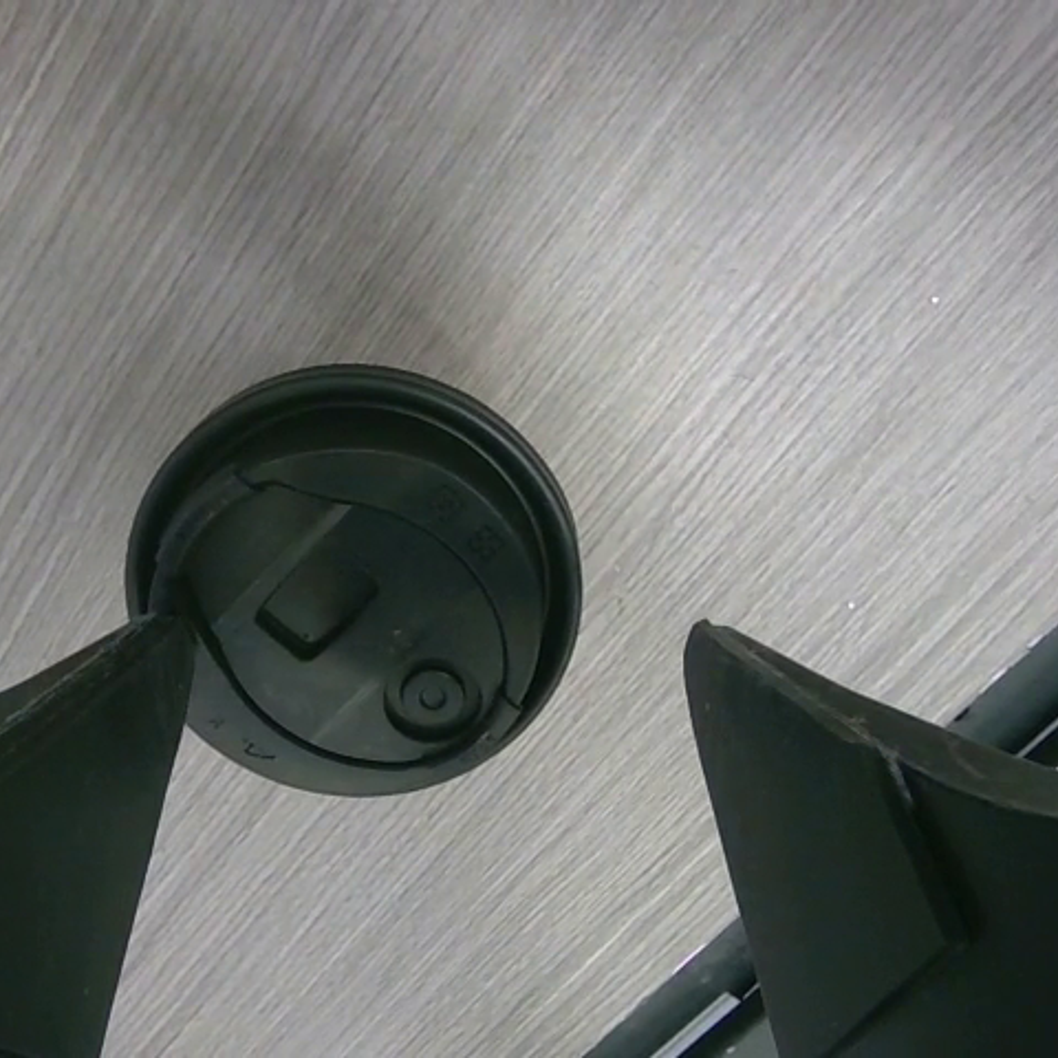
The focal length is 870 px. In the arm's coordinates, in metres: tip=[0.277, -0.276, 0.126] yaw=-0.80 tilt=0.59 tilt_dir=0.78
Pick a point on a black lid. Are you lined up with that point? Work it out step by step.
Black lid: at (358, 538)
Where the gripper would land: (437, 625)
Offset right in the image ≈ -0.014 m
Offset up in the image ≈ 0.016 m
Image right, in the arm's axes = (cos(yaw), sin(yaw)) = (cos(-0.80), sin(-0.80)) = (0.697, -0.717)
Image up, in the arm's axes = (-sin(yaw), cos(yaw)) = (0.717, 0.697)
Move = offset right × image right + offset up × image up = -0.014 × (0.697, -0.717) + 0.016 × (0.717, 0.697) = (0.002, 0.021) m
New position = tip + move = (0.277, -0.276) + (0.002, 0.021) = (0.279, -0.255) m
Length of the move = √(0.002² + 0.021²) = 0.021 m
Lined up (within 0.02 m)? 0.021 ≥ 0.02, so no
